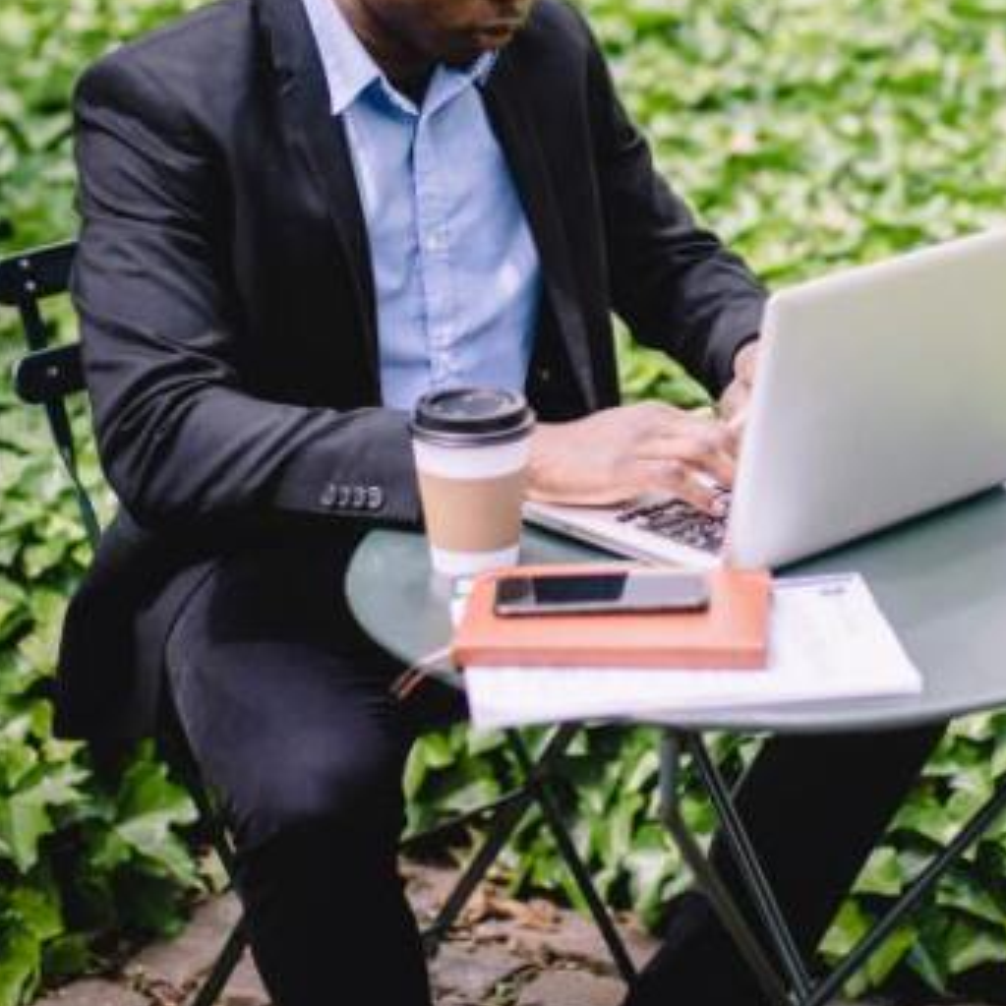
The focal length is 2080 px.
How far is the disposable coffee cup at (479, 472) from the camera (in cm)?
223.4
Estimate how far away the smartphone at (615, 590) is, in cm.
210.5
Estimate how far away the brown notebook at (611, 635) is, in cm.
202.3
